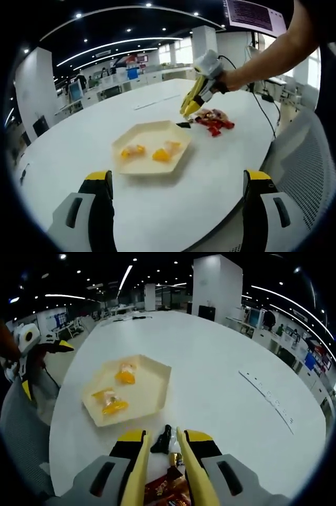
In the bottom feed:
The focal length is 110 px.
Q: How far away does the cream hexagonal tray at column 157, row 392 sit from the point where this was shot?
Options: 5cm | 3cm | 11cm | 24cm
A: 24cm
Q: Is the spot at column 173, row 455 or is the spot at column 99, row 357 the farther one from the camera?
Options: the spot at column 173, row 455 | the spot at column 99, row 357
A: the spot at column 99, row 357
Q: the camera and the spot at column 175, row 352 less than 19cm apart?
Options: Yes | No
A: No
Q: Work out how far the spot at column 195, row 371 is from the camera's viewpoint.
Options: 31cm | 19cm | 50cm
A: 31cm
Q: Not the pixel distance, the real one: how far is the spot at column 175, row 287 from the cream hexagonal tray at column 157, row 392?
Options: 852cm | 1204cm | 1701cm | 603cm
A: 603cm
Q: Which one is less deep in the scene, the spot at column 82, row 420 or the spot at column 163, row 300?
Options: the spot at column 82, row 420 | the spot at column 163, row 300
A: the spot at column 82, row 420
